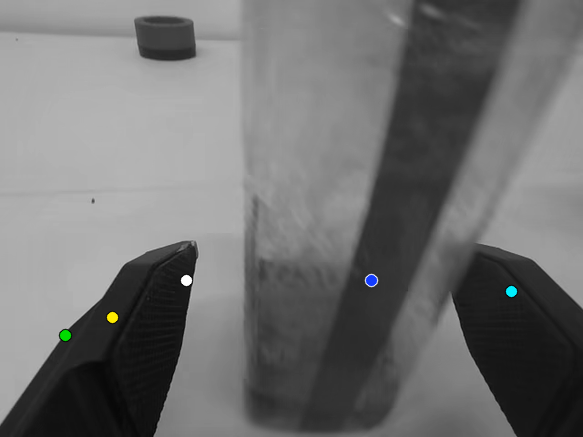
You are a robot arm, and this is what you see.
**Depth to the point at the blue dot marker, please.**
About 6.4 centimetres.

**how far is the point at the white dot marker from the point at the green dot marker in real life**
About 3.0 centimetres.

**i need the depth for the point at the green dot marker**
About 6.0 centimetres.

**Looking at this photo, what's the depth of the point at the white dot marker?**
About 8.6 centimetres.

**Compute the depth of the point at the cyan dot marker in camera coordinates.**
About 7.1 centimetres.

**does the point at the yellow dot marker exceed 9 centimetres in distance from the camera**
No.

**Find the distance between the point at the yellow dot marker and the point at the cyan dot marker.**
About 7.6 centimetres.

